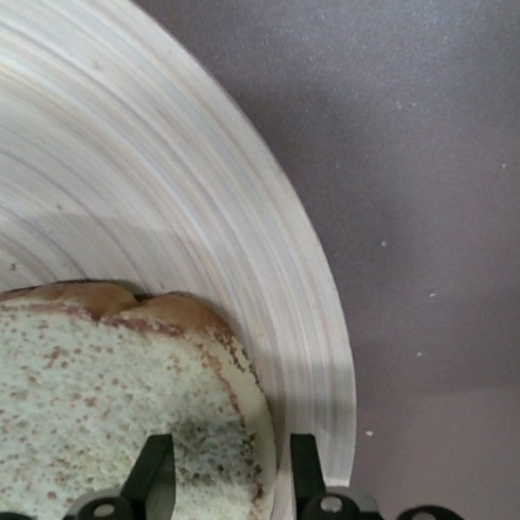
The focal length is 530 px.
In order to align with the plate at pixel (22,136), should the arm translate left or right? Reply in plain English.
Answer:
Relative to the end effector, the plate at pixel (22,136) falls on the left.
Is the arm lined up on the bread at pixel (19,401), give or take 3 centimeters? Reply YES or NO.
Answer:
NO
